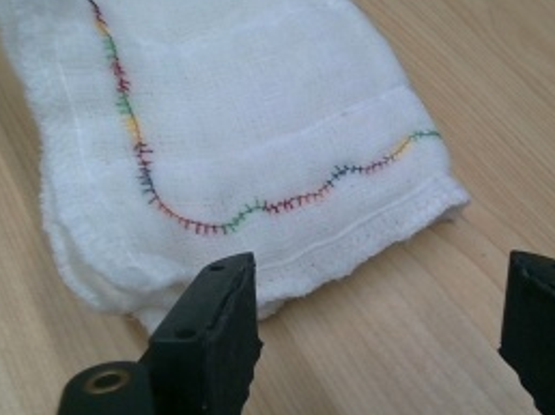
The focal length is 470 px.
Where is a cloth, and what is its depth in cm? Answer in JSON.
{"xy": [242, 138], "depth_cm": 16.0}
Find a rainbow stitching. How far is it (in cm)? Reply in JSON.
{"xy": [269, 207], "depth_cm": 15.5}
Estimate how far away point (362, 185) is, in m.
0.16
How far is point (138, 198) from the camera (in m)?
0.14
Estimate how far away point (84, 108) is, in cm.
14.8
